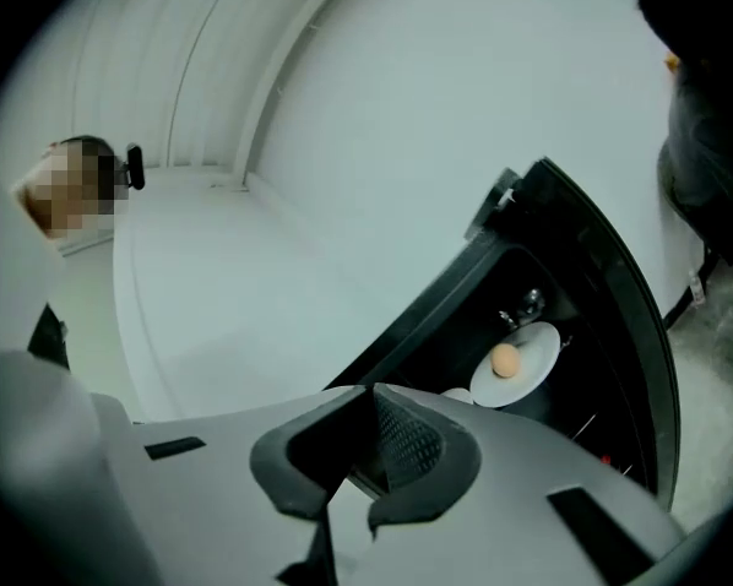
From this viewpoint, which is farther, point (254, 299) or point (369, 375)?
point (254, 299)

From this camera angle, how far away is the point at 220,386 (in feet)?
1.482

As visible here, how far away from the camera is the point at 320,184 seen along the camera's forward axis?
0.935m

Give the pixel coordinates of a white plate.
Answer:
[524, 367]

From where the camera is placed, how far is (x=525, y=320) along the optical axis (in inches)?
7.12

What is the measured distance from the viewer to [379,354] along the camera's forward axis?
183 millimetres

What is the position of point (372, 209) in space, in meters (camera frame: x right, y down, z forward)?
(0.023, -0.393, 0.820)

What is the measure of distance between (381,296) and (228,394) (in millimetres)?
754

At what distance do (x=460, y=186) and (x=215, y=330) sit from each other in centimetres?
103.7

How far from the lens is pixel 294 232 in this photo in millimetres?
1135

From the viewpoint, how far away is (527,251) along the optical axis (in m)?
0.142

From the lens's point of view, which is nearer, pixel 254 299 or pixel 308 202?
pixel 254 299

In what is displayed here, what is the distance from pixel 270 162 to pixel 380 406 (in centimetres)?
161.1

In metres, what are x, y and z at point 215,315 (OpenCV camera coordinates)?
(-0.569, 0.083, 0.588)

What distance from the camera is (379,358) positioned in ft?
0.602

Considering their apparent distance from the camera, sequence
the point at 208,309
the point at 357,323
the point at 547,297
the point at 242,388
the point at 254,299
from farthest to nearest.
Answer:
the point at 357,323 > the point at 254,299 > the point at 208,309 > the point at 242,388 > the point at 547,297

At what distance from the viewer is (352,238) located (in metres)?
0.927

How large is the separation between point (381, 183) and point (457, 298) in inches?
30.22
